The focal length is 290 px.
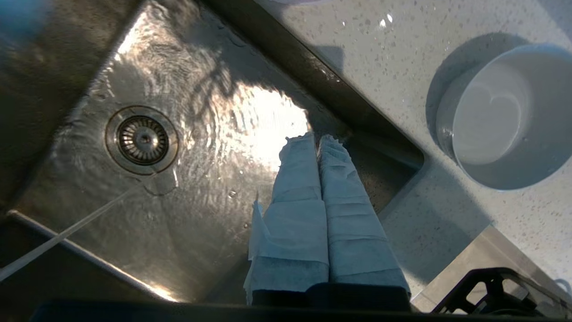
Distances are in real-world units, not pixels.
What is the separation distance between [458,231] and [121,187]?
0.529 metres

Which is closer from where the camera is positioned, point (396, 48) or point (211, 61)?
point (396, 48)

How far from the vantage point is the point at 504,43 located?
25.8 cm

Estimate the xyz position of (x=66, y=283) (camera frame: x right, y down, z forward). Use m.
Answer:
(-0.378, 0.208, 0.488)

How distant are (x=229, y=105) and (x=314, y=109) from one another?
0.463 ft

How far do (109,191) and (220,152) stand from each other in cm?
22.2

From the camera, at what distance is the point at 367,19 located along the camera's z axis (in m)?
0.247

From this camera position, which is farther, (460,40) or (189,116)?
(189,116)

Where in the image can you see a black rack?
(491, 290)

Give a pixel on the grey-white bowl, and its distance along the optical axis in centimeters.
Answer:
(491, 120), 27.5 centimeters

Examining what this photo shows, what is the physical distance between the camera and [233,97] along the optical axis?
0.474 metres

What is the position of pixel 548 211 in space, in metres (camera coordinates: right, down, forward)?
(0.279, 0.053, 0.305)

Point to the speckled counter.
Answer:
(393, 53)

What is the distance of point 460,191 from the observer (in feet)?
0.955

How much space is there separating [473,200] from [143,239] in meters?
0.536

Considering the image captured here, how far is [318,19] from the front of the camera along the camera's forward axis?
24.5 centimetres

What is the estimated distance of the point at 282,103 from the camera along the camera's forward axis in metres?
0.473

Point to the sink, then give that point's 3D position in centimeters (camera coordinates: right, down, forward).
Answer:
(187,90), at (-16.4, -11.8, 47.4)

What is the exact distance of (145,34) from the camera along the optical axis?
0.455m

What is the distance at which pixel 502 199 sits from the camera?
11.69 inches

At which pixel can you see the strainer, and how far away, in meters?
(142,139), 0.497 meters
